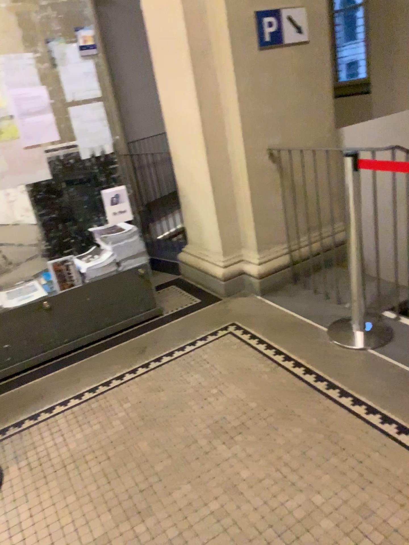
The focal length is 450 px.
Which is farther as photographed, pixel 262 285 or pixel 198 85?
pixel 262 285

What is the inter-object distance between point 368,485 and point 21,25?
274 centimetres

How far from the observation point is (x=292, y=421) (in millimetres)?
1982

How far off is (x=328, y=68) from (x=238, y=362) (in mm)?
2209

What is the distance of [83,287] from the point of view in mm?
2928

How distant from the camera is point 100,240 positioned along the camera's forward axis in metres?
2.98

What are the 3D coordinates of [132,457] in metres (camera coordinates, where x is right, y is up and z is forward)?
(-0.31, -0.83, 1.94)

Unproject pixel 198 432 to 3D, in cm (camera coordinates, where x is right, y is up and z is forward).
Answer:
(-2, -75, 202)

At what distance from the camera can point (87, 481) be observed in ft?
6.11

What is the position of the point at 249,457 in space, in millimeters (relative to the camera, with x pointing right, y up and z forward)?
(187, -780, 1829)

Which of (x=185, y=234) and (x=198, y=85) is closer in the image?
(x=198, y=85)

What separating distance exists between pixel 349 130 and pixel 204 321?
2.11 m

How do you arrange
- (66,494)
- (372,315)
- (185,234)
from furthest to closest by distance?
(185,234), (372,315), (66,494)

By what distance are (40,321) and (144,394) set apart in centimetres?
91

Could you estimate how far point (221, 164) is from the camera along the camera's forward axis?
311 centimetres

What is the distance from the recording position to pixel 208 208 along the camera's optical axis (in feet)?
10.6

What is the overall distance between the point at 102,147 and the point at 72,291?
0.94 meters

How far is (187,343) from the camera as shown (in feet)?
9.13

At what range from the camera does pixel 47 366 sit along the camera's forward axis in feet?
9.17

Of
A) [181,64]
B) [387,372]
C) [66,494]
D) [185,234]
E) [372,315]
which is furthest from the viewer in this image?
[185,234]

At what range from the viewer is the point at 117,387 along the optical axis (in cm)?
247

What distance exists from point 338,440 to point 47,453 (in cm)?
131

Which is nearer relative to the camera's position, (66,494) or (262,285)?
(66,494)
